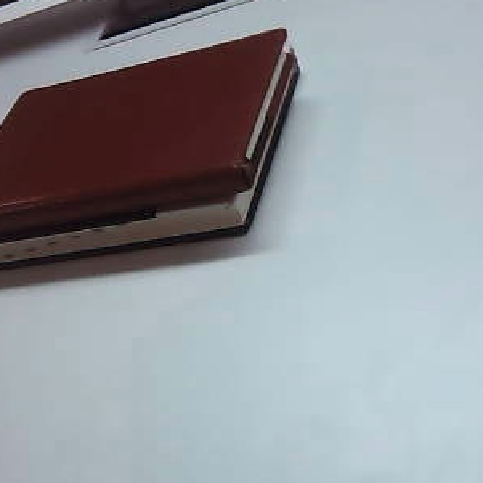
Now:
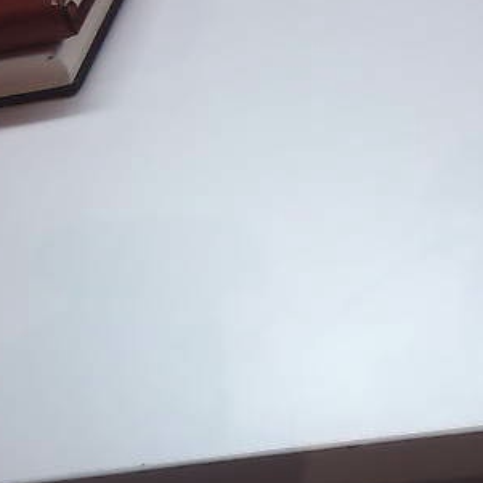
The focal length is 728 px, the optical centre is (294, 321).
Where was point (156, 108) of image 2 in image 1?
[320, 251]
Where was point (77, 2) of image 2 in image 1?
[250, 156]
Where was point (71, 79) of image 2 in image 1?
[242, 220]
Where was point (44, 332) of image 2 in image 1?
[241, 476]
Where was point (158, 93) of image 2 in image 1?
[320, 236]
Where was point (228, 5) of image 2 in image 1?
[378, 144]
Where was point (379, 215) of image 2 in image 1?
out of view
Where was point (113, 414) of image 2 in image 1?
out of view
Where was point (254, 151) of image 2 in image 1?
[414, 303]
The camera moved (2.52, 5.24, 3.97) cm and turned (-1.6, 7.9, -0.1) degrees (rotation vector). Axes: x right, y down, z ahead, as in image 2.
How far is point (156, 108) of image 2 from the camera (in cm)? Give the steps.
Match in image 1: (320, 251)
Lens distortion: small
Without the rotation = (320, 251) rotated by (1.6, -7.9, 0.1) degrees = (219, 230)
Parallax in y = 230 - 108 = 122 px
Pixels from centre = 230 - 321 = -91 px
Depth = (focal length × move down - pixels from centre × move ahead) / parallax = (728 × 5.24 - (-91) × 3.97) / 122 = (3814.72 - (-361.27)) / 122 = 4175.99 / 122 = 34.2 cm
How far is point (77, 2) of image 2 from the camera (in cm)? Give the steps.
Match in image 1: (250, 156)
Lens distortion: small
Without the rotation = (250, 156) rotated by (1.6, -7.9, 0.1) degrees = (147, 131)
Parallax in y = 131 - 2 = 129 px
Pixels from centre = 131 - 321 = -190 px
Depth = (focal length × move down - pixels from centre × move ahead) / parallax = (728 × 5.24 - (-190) × 3.97) / 129 = (3814.72 - (-754.3)) / 129 = 4569.02 / 129 = 35.4 cm
